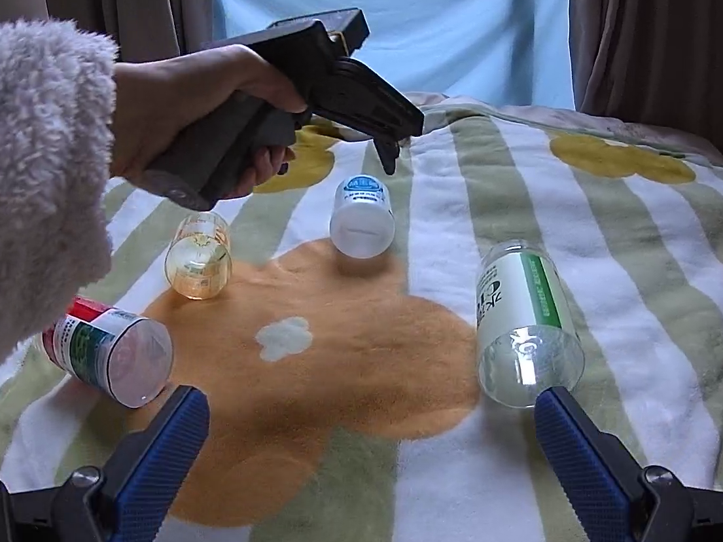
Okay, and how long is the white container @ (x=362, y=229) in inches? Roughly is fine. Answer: 3 inches
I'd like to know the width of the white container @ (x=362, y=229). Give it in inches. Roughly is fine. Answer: 2 inches
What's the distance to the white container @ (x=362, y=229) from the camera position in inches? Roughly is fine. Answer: 14 inches
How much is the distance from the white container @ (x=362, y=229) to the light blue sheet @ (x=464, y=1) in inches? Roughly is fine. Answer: 37 inches
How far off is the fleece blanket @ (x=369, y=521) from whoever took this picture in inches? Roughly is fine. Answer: 7 inches
